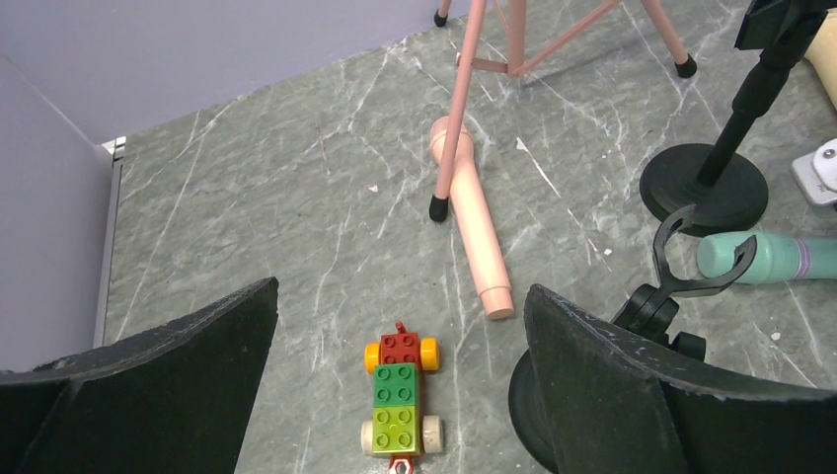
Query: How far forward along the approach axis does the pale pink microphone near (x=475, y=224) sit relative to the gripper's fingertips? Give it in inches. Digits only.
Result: 7.5
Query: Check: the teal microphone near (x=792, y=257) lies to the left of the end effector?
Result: No.
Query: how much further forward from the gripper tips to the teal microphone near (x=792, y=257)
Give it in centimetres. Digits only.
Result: 13.0
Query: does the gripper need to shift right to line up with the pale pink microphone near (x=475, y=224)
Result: Yes.
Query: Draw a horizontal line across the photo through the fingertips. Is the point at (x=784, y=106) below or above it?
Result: Above.
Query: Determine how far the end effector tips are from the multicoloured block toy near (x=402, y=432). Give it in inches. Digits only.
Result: 7.8
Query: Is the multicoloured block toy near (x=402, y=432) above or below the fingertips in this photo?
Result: Below.
